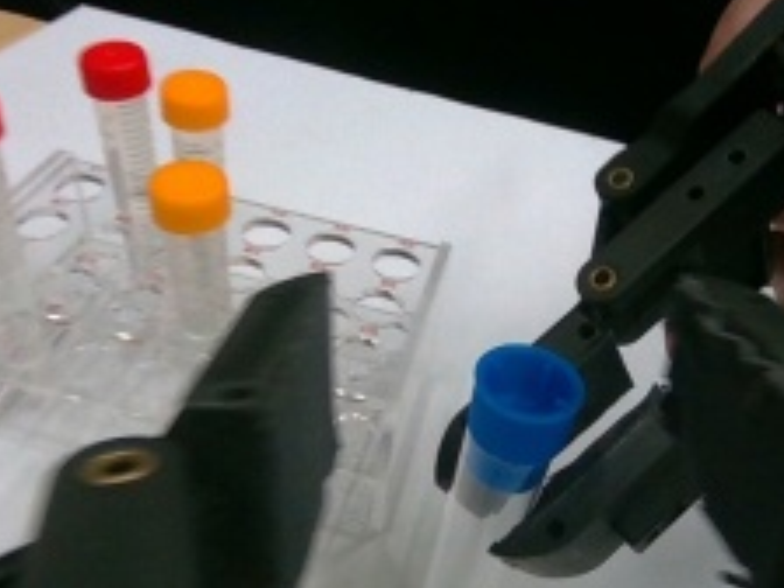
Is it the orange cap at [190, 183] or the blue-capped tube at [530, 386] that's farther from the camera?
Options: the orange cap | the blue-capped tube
the orange cap
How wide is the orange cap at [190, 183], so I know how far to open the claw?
1.9 cm
